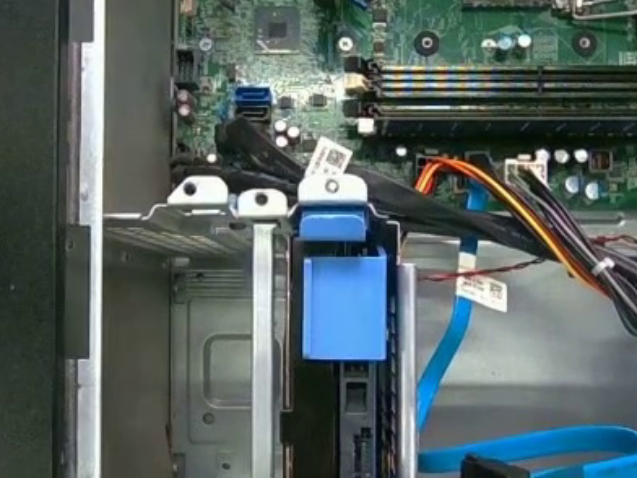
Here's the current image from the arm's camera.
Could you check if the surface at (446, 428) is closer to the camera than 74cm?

yes

